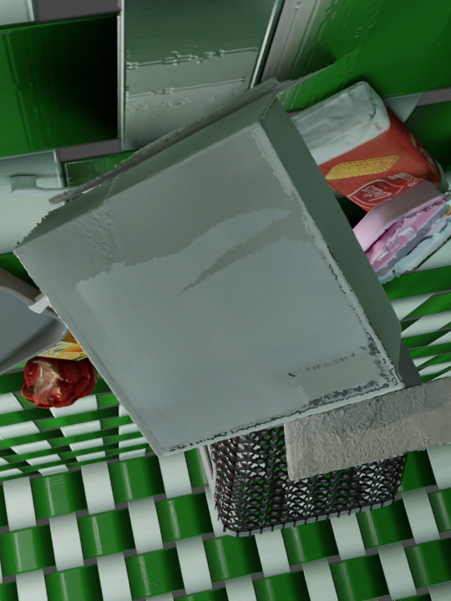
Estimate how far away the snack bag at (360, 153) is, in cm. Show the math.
Endpoints: (293, 118), (445, 187)
Physical size ≈ 14.4 cm
Size in pixels = sqrt((445 - 293)^2 + (187 - 118)^2) = 167 px
Focal length ≈ 770 px
Distance from the camera = focal length * physical size / size in pixels = 770 * 14.4 / 167 = 66.4 cm
